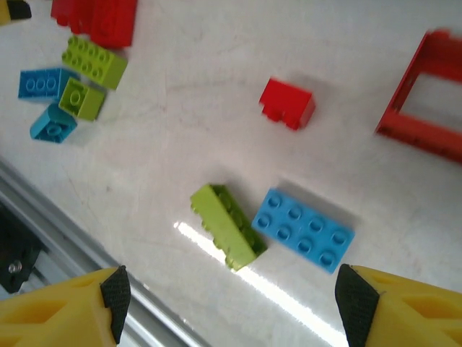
1. wrist camera vertical offset from the gripper axis to the small red lego seen at (112,25)
Report lengths in inches. Reply in plain English.
Moving 3.2 inches up aligns it.
2. How far to go forward till I'm level with the small red lego seen at (112,25) in inches? Reply in plain English.
Still 9.1 inches.
3. What's the remaining forward stroke to the small lime green lego seen at (224,220) in inches? Reply in plain English.
That'd be 3.9 inches.
4. What side-to-side motion aligns the claw with the small lime green lego seen at (224,220) in inches? Reply in plain English.
0.2 inches to the left.
5. Should you shift left or right to be lined up with the small red lego seen at (112,25)? Reply in plain English.
From what I can see, left.
